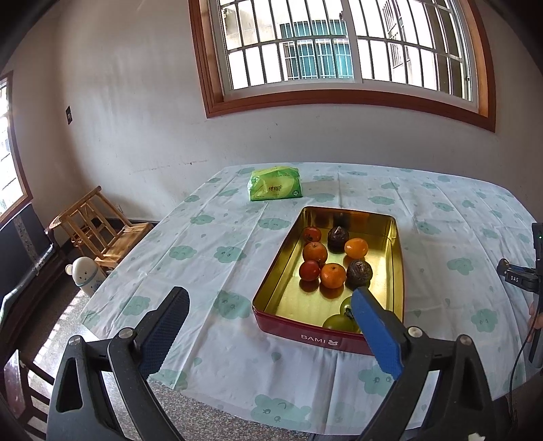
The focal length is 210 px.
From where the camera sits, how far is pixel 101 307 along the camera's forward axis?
0.290m

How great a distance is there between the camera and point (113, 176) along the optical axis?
1472 mm

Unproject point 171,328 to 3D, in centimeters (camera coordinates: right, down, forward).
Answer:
(-4.8, 4.8, 8.6)

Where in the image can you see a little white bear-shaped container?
(85, 275)

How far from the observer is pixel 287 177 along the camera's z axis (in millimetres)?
508

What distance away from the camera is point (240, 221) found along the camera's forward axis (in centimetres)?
47.3

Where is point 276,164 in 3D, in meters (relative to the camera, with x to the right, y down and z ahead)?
(0.024, -0.248, 0.754)

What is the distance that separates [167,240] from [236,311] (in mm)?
277

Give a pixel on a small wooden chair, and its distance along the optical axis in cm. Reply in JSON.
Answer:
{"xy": [102, 234], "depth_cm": 108.4}

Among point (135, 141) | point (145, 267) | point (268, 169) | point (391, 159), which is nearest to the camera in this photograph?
point (145, 267)

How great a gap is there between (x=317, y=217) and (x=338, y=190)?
188mm

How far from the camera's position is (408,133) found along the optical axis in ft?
2.347

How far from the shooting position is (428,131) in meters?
0.670

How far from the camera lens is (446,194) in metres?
0.461

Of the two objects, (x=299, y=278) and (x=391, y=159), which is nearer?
(x=299, y=278)

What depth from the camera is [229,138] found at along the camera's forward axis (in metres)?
1.011

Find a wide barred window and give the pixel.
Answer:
[339, 51]

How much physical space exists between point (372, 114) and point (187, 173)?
1093 mm

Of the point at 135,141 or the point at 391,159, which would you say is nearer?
the point at 391,159
